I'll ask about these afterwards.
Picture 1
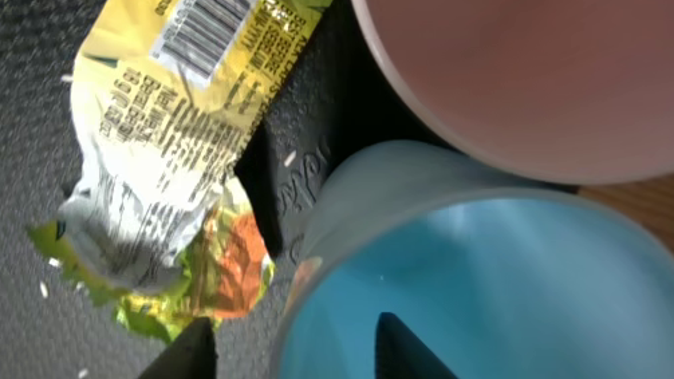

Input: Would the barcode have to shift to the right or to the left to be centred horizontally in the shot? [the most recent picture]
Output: right
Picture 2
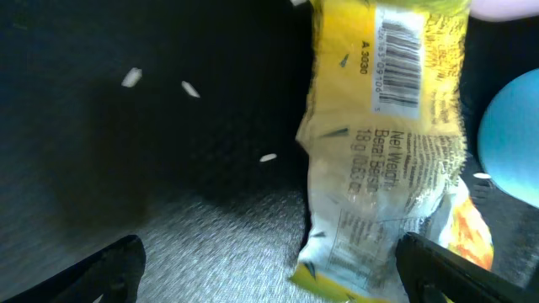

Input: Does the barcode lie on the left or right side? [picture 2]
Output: right
